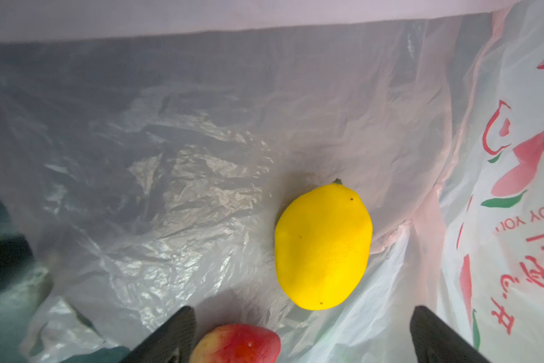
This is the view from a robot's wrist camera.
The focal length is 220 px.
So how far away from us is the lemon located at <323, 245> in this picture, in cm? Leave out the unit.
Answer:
13.3
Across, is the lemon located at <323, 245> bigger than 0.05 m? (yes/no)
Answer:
Yes
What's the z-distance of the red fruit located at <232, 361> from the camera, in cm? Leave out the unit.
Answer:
13.3
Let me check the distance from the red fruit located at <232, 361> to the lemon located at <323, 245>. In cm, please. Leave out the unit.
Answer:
8.4
